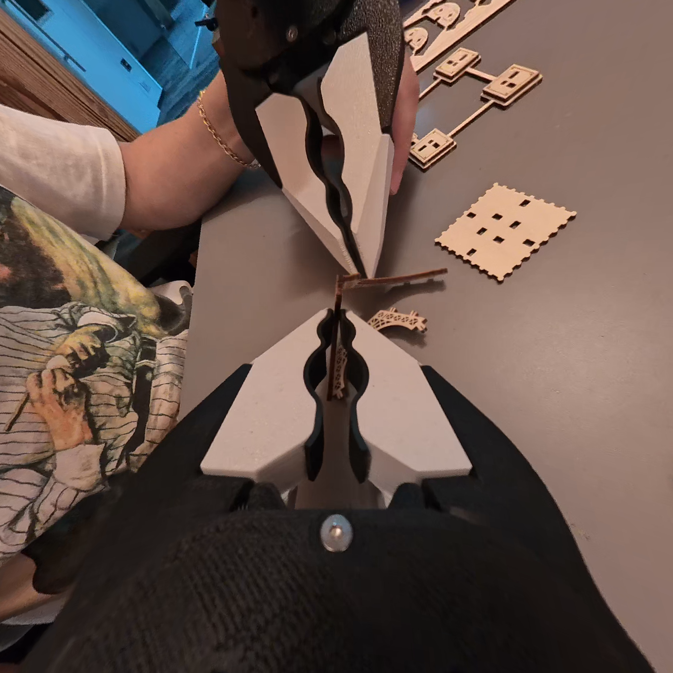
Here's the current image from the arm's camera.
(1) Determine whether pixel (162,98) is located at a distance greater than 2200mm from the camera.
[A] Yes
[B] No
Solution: A
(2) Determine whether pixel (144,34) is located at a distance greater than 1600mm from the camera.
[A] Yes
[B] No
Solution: A
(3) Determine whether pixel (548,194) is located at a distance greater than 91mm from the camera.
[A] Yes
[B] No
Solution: A
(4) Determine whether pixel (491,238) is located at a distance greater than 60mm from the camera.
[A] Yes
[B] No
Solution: A
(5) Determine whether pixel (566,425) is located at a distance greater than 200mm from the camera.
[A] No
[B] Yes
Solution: A
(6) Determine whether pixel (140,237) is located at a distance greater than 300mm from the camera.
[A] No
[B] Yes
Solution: B
